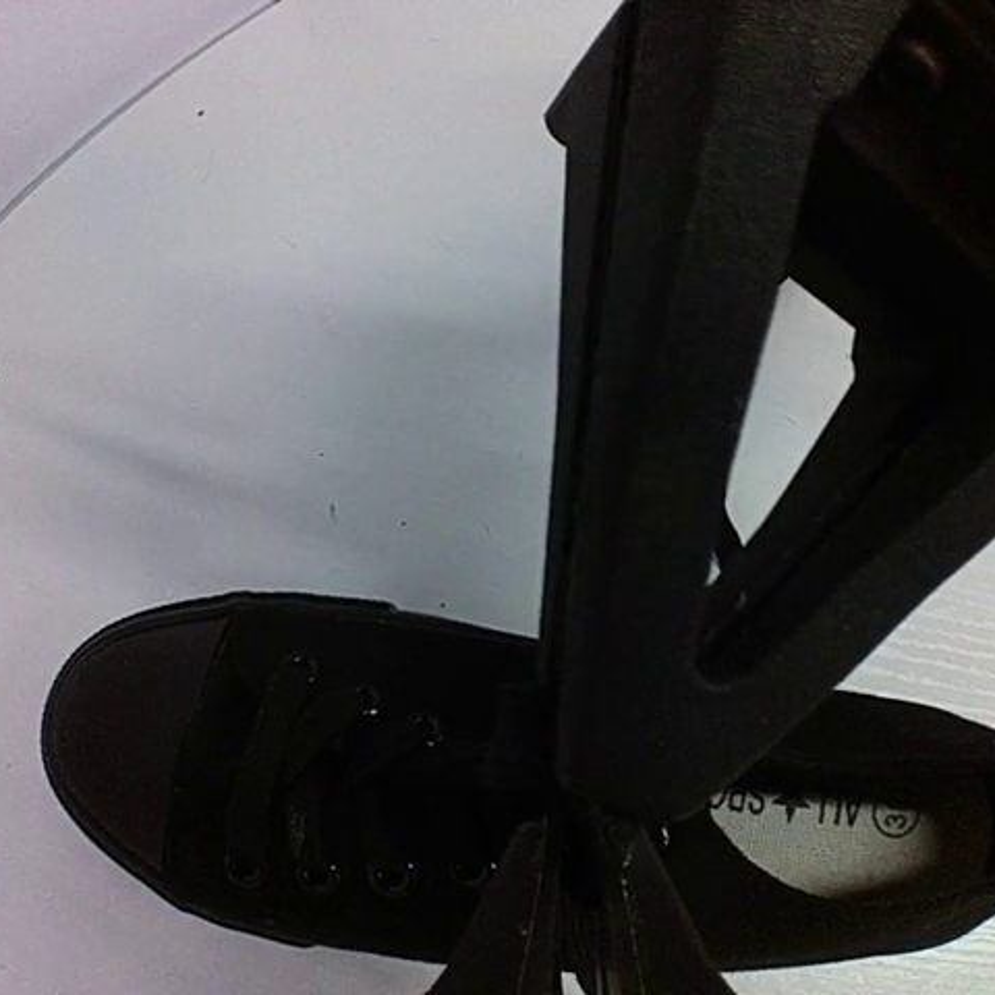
the shoe located at <276, 755> left-right relation to gripper: left
axial distance tip to the shoe located at <276, 755>: 3.1 centimeters
